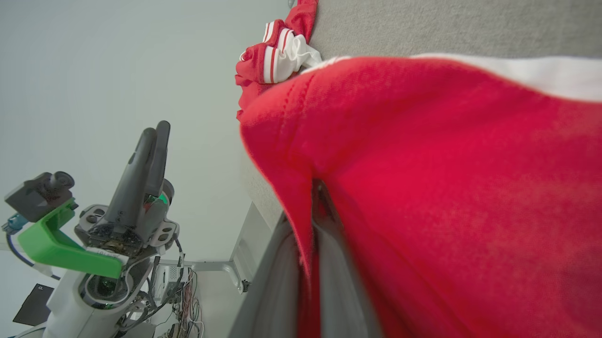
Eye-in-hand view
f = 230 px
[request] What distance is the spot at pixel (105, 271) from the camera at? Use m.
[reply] 0.178 m
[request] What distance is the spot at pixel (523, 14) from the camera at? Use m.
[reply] 0.115 m
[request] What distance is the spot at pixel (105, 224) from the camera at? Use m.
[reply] 0.180 m
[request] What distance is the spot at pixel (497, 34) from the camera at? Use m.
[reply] 0.124 m
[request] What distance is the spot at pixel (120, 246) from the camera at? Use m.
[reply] 0.188 m
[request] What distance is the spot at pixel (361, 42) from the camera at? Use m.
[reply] 0.222 m
